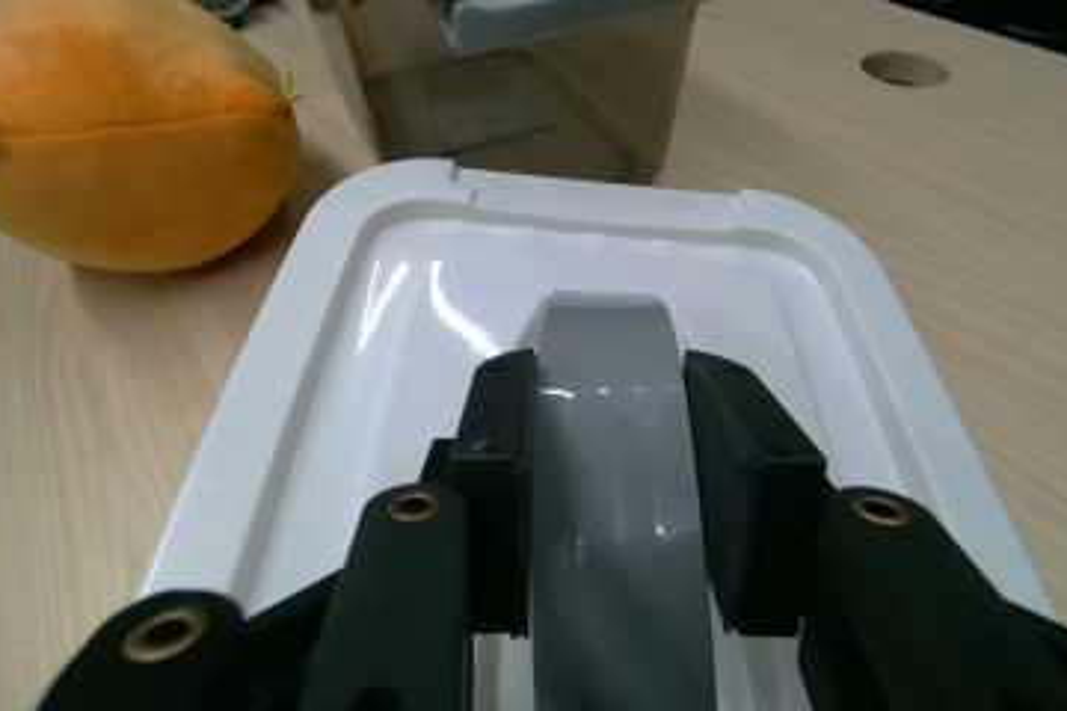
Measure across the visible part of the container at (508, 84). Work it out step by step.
Actual size ≈ 13.2 cm
Opposite edges: (360, 91), (677, 91)
Apparent size = 677 − 360 = 317 px
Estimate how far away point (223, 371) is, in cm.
23.8
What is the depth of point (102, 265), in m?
0.25
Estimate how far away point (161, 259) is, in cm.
25.0
